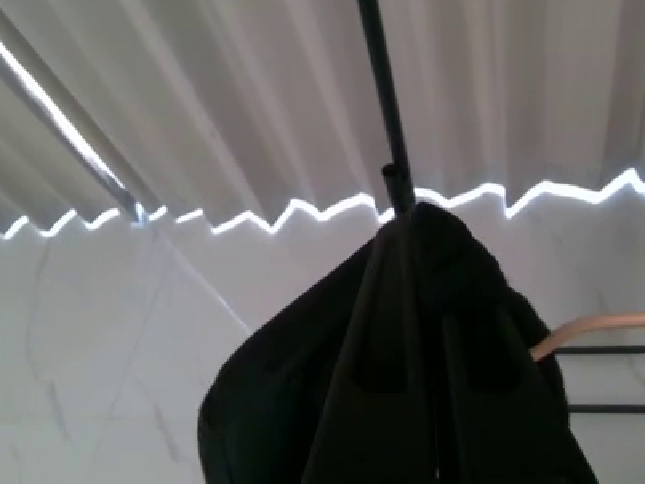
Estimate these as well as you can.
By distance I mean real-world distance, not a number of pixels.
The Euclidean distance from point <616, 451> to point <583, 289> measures 40 cm.
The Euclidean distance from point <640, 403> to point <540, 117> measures 73 cm.
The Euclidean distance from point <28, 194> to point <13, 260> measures 24 cm.
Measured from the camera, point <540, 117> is 129 cm away.
